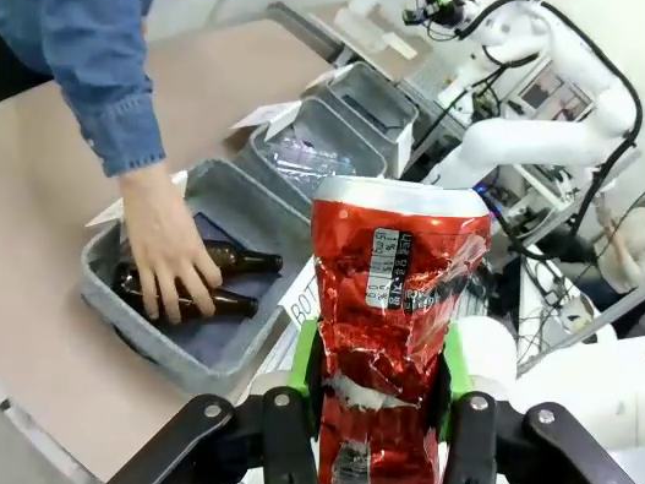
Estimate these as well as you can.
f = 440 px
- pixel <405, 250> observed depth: 10.9cm.
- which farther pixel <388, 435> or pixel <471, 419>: Pixel <388, 435>.
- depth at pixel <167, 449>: 9.2cm.
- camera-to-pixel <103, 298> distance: 45.0cm.
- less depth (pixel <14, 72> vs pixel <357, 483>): Pixel <357, 483>.
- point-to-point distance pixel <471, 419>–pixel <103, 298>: 44.9cm.
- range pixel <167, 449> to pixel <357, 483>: 6.8cm.
